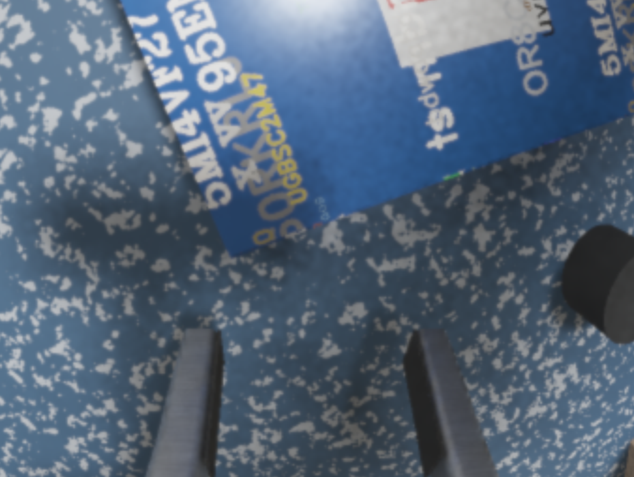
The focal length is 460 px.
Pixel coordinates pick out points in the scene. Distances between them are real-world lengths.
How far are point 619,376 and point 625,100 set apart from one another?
0.12 metres

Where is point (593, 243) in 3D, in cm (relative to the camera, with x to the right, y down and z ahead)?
(8.6, 0.0, 12.6)

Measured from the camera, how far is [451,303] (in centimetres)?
13.1

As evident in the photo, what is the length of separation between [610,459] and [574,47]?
0.628 feet

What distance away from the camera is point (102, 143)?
0.333 ft

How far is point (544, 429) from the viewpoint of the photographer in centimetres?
15.8

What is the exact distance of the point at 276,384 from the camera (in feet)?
0.43

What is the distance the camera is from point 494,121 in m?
0.09

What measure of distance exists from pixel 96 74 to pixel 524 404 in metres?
0.17

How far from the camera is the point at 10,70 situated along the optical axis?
3.58 inches

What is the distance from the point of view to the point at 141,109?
0.10 m

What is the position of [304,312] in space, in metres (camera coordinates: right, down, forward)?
(-0.003, 0.020, 0.124)

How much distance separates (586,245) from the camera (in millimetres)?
128

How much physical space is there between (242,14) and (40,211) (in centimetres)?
7.1
